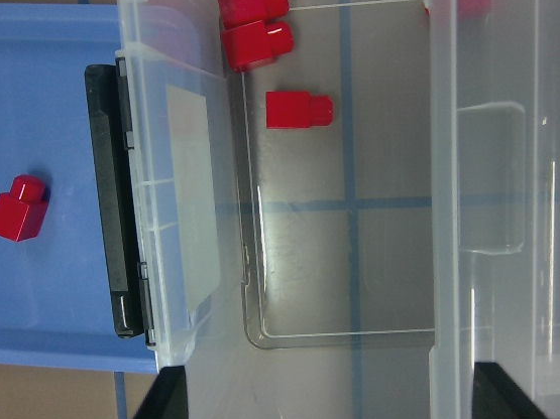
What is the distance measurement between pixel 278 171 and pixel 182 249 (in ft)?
0.519

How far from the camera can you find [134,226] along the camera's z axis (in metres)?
0.303

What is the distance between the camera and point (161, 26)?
0.946 ft

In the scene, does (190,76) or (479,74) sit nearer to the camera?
(190,76)

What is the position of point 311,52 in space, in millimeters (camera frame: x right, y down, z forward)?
(28, -140, 416)

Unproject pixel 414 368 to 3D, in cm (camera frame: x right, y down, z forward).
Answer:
(12.9, 15.3, 44.8)

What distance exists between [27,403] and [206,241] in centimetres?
30.2

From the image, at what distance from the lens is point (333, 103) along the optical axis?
0.421 meters

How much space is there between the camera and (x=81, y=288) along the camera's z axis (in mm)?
463

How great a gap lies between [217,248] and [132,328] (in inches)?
3.63

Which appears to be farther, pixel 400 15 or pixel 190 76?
pixel 400 15

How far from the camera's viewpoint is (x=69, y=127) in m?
0.444

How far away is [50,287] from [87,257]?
0.162 ft

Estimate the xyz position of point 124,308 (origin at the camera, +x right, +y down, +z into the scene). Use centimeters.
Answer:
(-10.1, 6.4, 30.6)

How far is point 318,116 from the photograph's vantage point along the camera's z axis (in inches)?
15.50

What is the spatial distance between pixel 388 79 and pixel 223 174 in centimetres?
17.0

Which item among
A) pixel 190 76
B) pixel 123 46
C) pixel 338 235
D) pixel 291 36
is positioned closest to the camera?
pixel 123 46

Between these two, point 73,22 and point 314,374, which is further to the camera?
point 314,374

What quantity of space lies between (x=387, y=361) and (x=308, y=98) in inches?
10.22

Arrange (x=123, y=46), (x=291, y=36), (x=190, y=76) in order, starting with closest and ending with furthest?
(x=123, y=46) < (x=190, y=76) < (x=291, y=36)

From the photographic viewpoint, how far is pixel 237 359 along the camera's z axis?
1.417ft

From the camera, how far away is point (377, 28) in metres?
0.409

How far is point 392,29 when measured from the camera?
40.8 cm
